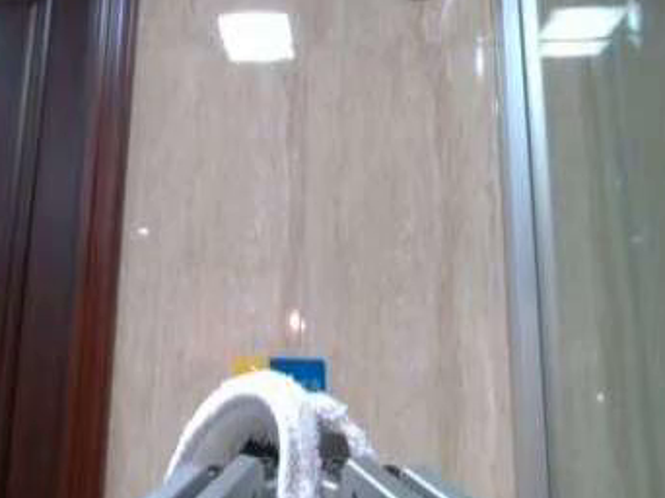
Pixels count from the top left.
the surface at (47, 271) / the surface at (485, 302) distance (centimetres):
61.9
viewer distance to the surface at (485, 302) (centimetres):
81.6
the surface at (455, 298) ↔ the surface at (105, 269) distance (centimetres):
46.2
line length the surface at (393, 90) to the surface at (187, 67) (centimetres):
29.9
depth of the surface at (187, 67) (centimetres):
90.9
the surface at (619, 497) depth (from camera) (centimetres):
72.5
